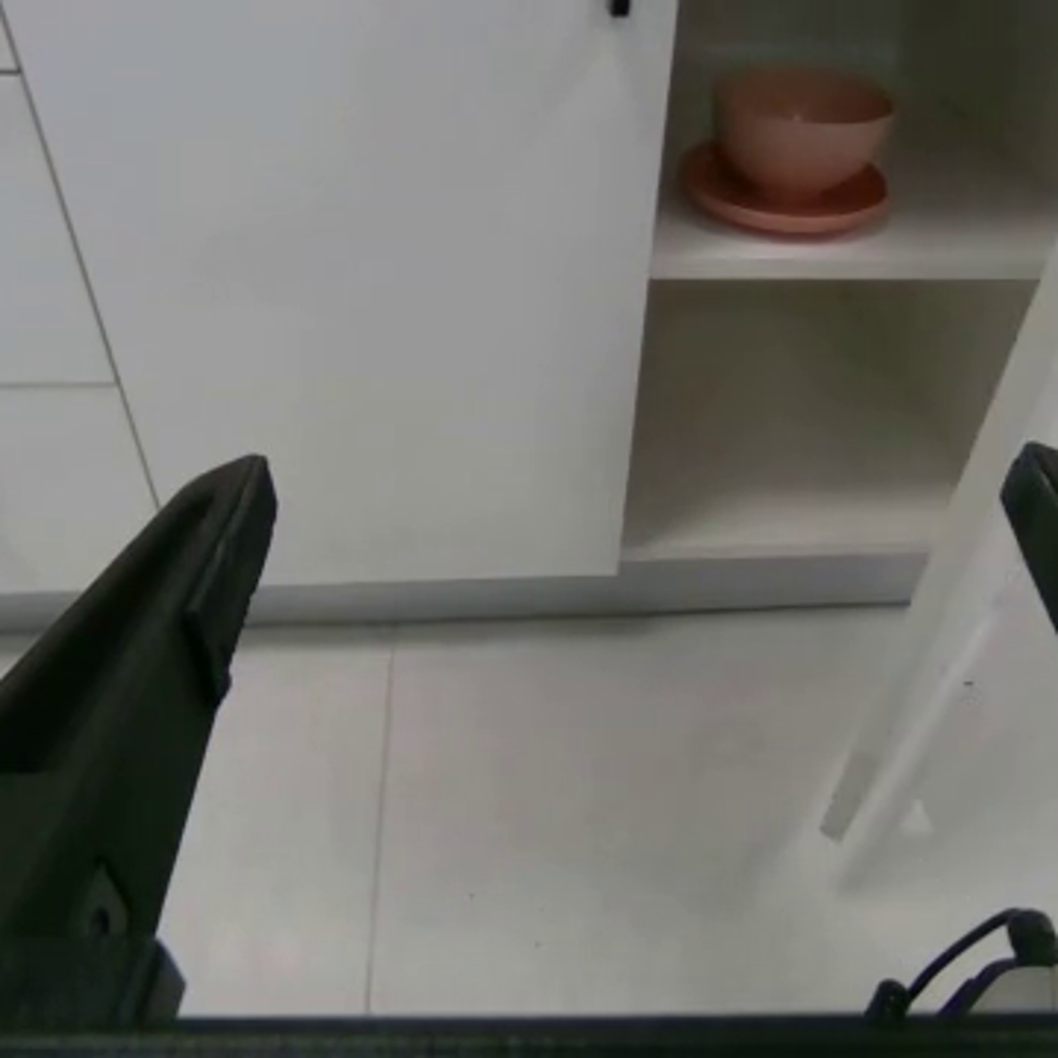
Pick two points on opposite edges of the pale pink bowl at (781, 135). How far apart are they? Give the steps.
Real size ≈ 12.5 cm
Edges: (718, 135), (886, 135)
Size in the image = 886 - 718 = 168 px
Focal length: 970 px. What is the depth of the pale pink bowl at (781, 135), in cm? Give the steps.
Distance from the camera = focal length · real size / size in the image = 970 · 12.5 / 168 = 72.2 cm
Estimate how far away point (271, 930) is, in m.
0.73
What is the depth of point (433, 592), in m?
0.91
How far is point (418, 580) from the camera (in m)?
0.83
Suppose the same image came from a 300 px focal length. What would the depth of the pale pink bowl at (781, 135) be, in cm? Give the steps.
Distance from the camera = focal length · real size / size in the image = 300 · 12.5 / 168 = 22.3 cm
